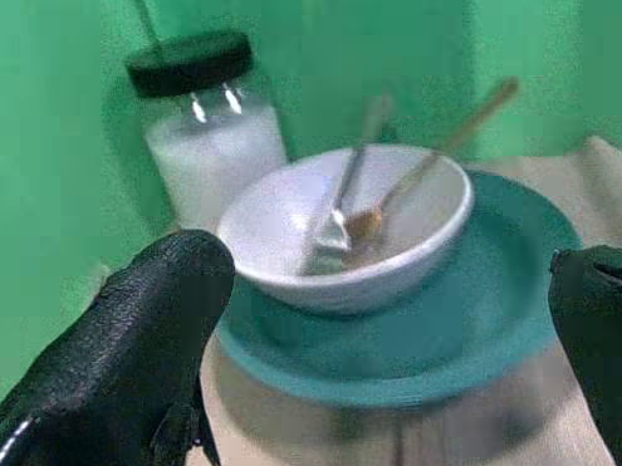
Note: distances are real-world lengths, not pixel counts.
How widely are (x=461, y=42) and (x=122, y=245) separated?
0.32 metres

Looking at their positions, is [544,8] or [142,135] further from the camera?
[142,135]

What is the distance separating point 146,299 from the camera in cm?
7.4

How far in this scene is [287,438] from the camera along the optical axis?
275mm

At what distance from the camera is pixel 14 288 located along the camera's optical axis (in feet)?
1.11

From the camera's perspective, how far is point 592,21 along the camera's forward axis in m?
0.39

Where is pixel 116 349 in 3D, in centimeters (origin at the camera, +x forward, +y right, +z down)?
(6.6, -2.4, 1.4)

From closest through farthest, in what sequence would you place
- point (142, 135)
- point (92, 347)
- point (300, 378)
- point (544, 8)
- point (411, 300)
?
point (92, 347) → point (300, 378) → point (411, 300) → point (544, 8) → point (142, 135)

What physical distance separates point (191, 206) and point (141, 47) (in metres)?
0.14

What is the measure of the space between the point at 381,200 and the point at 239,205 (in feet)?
0.32

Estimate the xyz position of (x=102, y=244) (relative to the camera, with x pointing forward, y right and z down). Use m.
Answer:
(0.405, -0.159, 0.008)

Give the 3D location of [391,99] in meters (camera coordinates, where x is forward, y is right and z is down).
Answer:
(0.447, 0.071, -0.117)

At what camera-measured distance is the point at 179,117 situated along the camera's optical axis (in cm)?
39.6

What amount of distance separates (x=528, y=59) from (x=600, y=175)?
0.369ft

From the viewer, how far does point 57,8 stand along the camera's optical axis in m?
0.36

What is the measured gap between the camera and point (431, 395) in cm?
23.9

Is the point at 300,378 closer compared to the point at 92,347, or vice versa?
the point at 92,347

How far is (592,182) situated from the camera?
40.4 cm

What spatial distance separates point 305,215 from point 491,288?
13.6 centimetres

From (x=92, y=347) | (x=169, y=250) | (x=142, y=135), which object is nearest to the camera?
(x=92, y=347)

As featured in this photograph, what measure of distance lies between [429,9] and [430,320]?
0.829 ft

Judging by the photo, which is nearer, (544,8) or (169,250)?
(169,250)

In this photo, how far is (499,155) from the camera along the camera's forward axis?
1.505 feet
